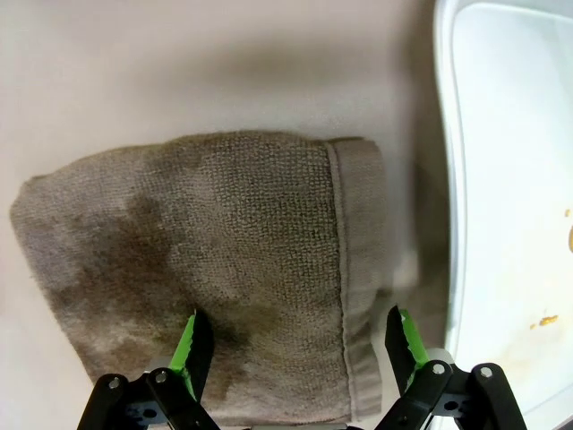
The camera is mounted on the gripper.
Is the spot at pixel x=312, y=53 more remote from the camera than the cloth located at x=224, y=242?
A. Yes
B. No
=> B
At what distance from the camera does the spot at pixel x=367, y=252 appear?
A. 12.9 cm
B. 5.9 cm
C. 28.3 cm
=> A
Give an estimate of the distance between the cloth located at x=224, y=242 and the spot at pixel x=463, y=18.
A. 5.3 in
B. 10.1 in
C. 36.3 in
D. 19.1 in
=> A
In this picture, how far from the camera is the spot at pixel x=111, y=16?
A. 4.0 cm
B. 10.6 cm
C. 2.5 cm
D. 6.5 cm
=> B
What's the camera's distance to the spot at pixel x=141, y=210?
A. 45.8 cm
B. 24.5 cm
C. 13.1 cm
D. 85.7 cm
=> C
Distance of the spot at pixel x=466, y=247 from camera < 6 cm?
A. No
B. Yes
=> A
